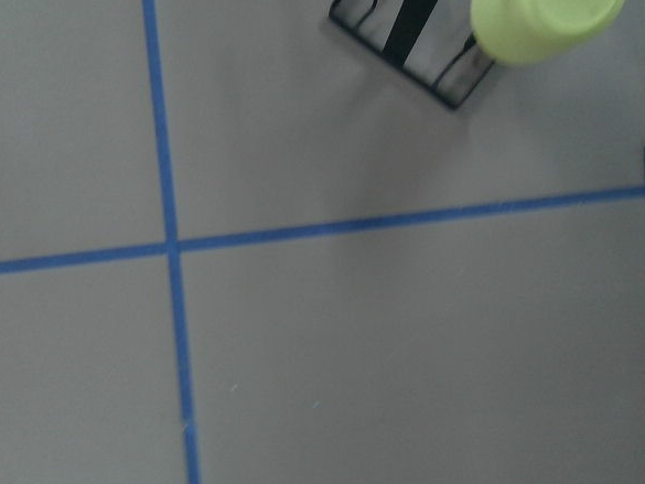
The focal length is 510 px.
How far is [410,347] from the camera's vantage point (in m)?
0.410

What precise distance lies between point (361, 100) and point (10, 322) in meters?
0.323

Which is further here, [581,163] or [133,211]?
[581,163]

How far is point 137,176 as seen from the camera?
40.1 cm

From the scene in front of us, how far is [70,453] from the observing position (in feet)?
1.251

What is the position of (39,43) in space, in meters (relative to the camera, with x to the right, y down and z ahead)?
(-0.224, -0.157, 0.403)

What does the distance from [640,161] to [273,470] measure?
0.395m

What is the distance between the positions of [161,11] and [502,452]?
0.447 m

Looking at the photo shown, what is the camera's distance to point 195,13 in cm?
41.5

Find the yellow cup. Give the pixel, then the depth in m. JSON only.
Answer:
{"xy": [545, 18], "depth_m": 0.282}

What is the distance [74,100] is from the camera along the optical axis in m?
0.401

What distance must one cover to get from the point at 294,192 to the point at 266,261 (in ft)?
0.197

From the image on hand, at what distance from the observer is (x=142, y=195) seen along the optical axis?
0.400 meters

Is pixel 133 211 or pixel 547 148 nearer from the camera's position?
pixel 133 211

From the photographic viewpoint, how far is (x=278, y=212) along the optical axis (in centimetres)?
40.9

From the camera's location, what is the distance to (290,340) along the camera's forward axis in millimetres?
402

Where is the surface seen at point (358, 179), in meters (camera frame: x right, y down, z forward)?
(0.029, -0.051, 0.417)
